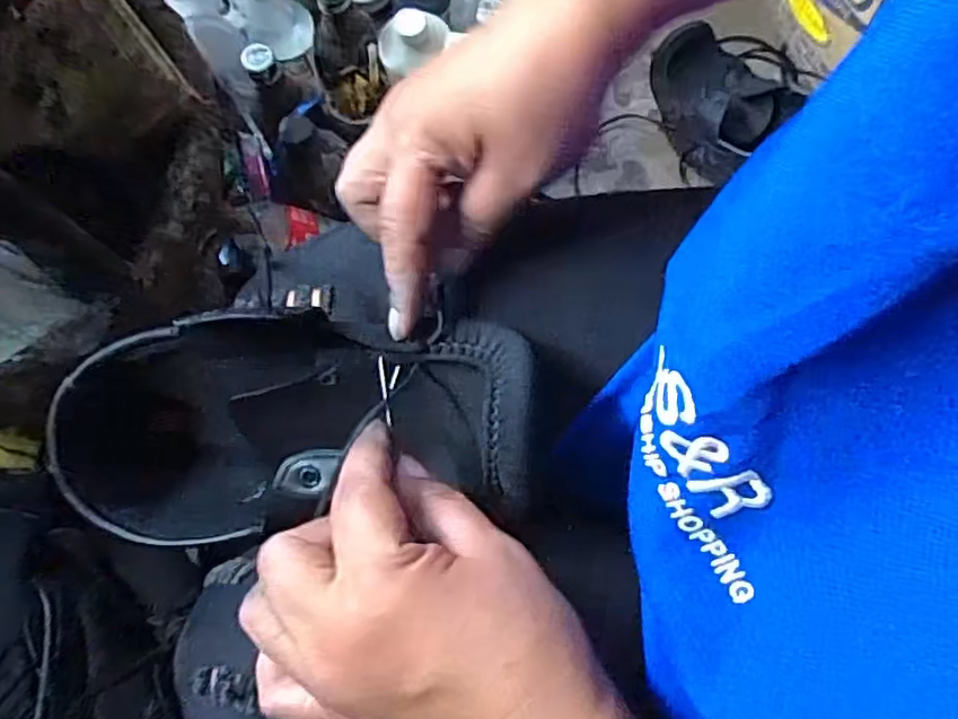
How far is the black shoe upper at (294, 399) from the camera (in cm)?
31.5
